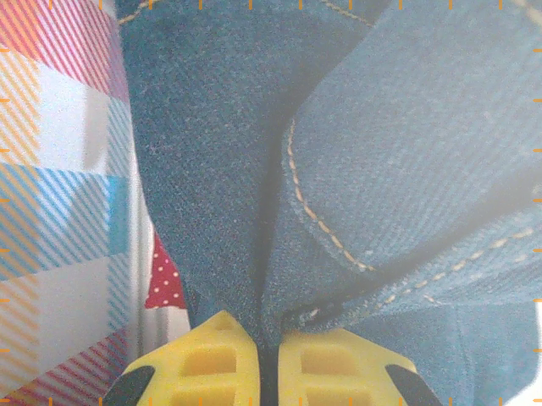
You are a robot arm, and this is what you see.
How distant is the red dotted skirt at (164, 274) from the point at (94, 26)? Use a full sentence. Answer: The point at (94, 26) and the red dotted skirt at (164, 274) sit about 272 millimetres from each other.
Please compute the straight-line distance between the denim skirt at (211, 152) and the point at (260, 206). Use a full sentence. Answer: The estimated distance from the point at (260, 206) to the denim skirt at (211, 152) is 15 millimetres.
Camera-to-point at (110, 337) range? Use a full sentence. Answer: The range from the camera to the point at (110, 337) is 364 millimetres.
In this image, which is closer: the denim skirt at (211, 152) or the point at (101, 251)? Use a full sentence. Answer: When the denim skirt at (211, 152) and the point at (101, 251) are compared by distance to the camera, the closer is the denim skirt at (211, 152).
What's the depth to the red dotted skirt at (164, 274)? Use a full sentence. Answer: The distance from the camera to the red dotted skirt at (164, 274) is 265 millimetres.
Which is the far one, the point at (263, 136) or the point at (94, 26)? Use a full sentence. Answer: Measured from the camera, the farther of the point at (263, 136) and the point at (94, 26) is the point at (94, 26).
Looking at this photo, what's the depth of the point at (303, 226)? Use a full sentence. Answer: The picture puts the point at (303, 226) at a depth of 63 millimetres.
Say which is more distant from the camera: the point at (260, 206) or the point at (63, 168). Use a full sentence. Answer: Of the point at (260, 206) and the point at (63, 168), the one with the larger depth is the point at (63, 168).
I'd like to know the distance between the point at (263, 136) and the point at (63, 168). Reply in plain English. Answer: Straight-line distance, the point at (263, 136) to the point at (63, 168): 299 millimetres.
